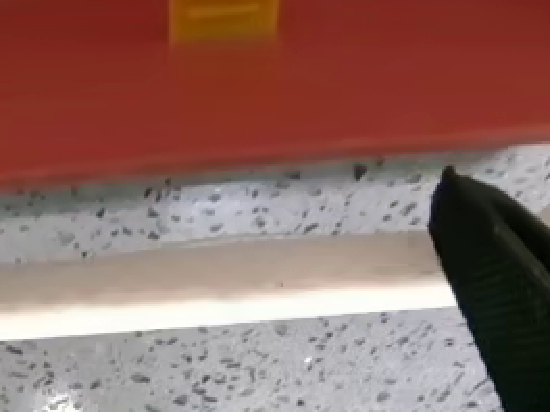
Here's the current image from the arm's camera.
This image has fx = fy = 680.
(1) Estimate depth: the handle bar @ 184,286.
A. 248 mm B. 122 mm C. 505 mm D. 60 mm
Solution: B
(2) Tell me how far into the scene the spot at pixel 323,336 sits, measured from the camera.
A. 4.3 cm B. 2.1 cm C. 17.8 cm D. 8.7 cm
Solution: C
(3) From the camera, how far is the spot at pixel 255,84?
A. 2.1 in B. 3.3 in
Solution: B
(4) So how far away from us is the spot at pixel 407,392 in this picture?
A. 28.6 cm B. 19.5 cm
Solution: B
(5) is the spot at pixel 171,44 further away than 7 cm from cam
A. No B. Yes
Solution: B
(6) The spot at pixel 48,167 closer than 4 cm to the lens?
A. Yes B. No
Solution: B
